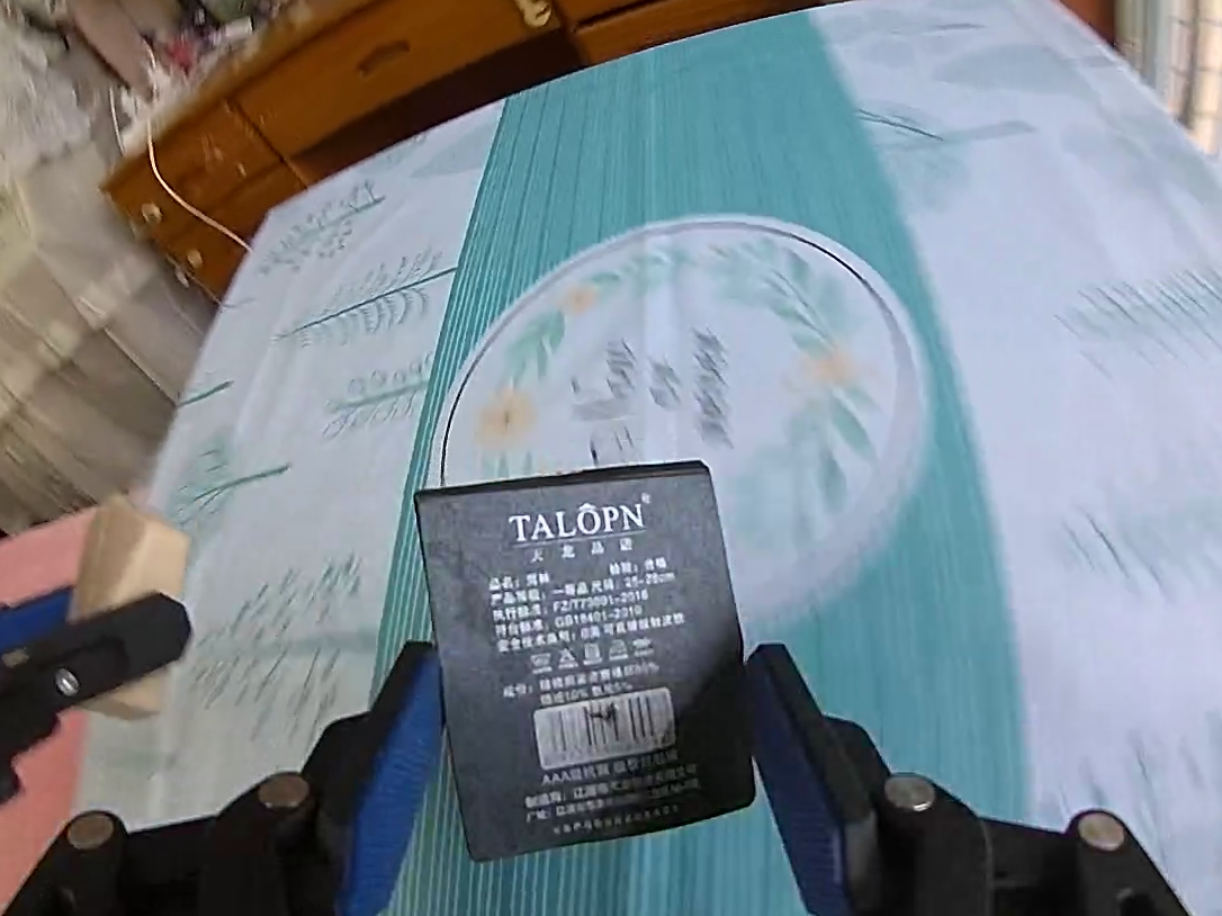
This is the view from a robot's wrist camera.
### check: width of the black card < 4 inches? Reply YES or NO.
YES

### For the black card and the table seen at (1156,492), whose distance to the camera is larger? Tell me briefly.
The table, I'd say.

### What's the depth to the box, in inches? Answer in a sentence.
It's 5.7 inches away.

